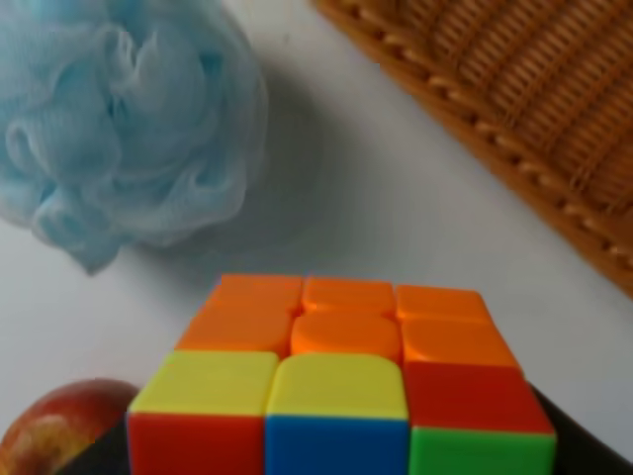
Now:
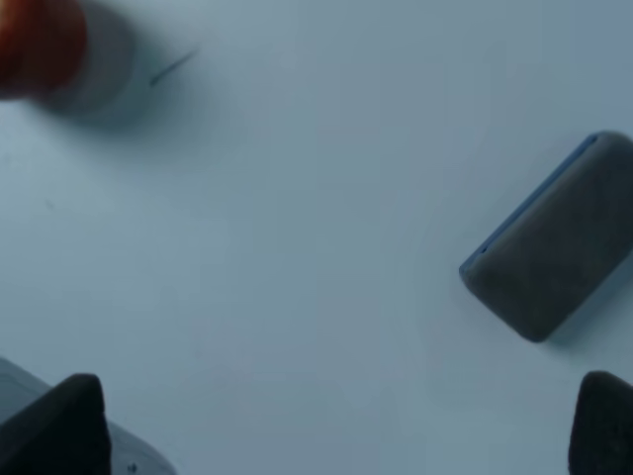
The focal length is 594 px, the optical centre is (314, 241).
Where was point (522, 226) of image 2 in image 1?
out of view
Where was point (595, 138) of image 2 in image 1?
out of view
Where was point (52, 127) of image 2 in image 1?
out of view
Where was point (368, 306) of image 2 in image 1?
out of view
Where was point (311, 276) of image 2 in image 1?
out of view
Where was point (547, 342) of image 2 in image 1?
out of view
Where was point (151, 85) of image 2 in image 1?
out of view
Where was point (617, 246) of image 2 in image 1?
out of view
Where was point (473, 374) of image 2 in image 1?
out of view
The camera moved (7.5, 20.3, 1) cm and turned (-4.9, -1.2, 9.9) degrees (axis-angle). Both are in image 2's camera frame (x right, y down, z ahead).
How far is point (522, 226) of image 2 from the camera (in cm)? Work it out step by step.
Same point in image 1: out of view, so can't triangulate
Depth ≈ 30.7 cm
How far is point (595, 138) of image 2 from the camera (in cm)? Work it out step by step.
Same point in image 1: out of view, so can't triangulate
Depth ≈ 31.2 cm
